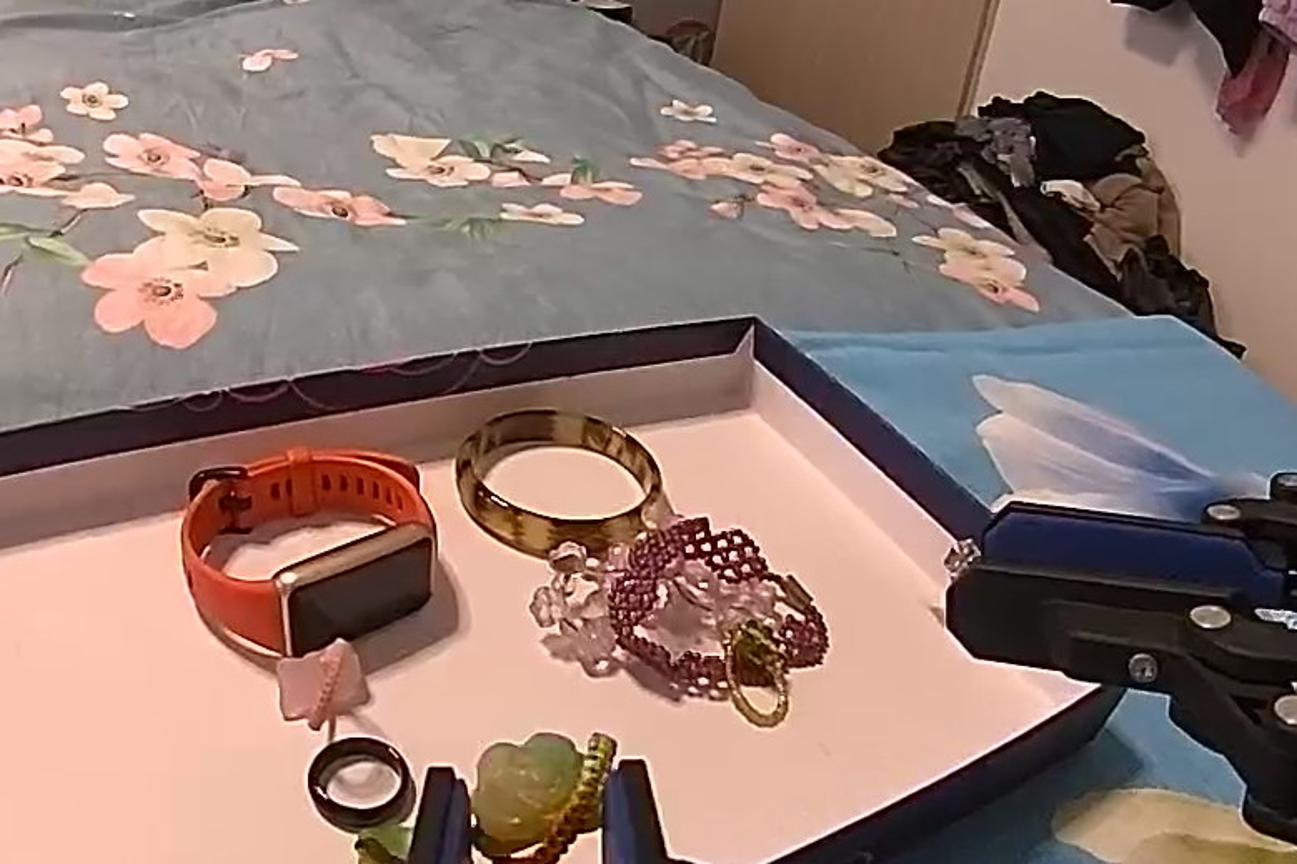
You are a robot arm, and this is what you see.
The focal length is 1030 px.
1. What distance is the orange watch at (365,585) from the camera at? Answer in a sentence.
It's 242 mm away.
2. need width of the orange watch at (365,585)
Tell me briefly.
Probably around 62 mm.
